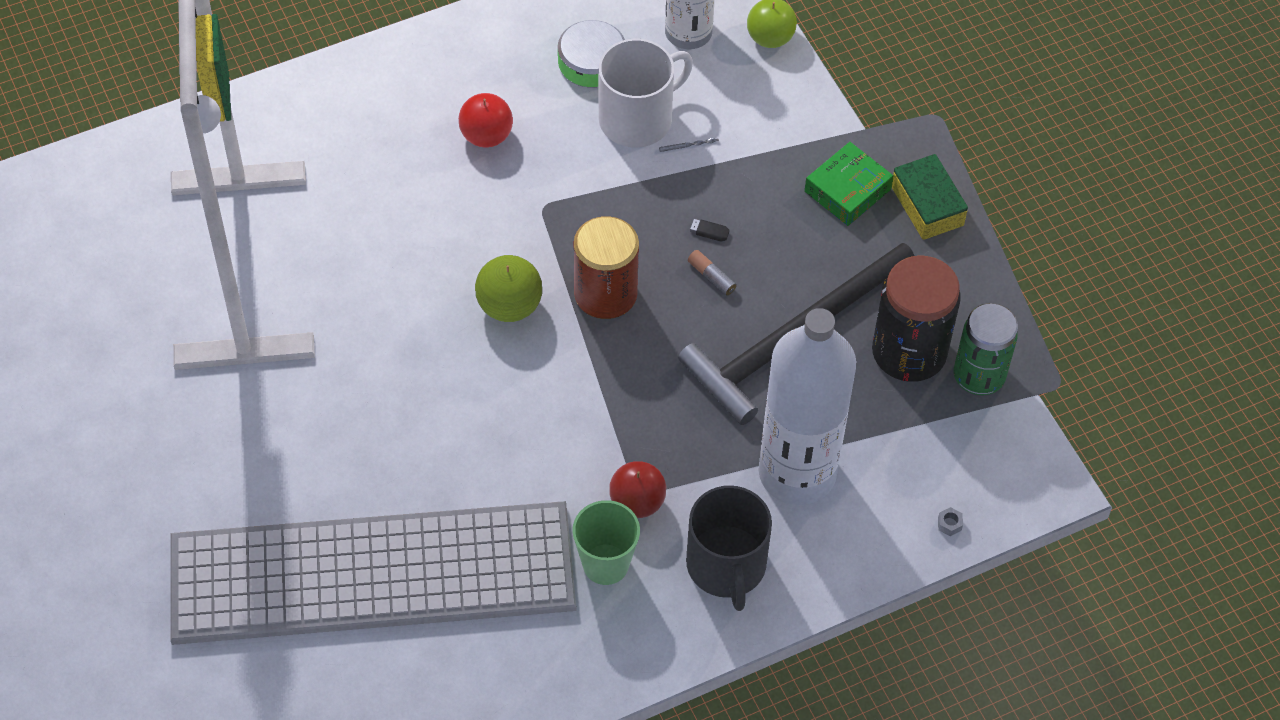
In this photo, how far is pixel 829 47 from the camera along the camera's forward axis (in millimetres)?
4152

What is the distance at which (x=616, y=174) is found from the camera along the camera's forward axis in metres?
2.937

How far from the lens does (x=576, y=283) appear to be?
9.181 feet

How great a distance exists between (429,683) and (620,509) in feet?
0.901

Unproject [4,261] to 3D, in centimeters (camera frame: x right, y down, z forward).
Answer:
(-74.6, -11.6, 285.5)

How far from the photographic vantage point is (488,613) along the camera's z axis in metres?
2.612

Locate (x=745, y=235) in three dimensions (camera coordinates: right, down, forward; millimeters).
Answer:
(126, -148, 2893)

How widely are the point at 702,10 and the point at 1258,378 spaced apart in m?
1.306

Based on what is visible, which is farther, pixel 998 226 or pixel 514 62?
pixel 998 226

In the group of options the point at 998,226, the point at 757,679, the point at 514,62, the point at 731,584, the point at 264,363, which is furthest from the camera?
the point at 998,226

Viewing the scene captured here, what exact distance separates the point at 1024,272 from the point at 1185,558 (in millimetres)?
551

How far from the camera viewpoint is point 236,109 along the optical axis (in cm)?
297.9

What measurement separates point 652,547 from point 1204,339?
1493mm

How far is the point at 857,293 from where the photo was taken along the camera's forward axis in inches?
111.34

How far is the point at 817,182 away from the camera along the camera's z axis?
2899mm

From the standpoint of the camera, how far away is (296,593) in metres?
2.616

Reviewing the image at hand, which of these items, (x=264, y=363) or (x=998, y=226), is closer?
(x=264, y=363)
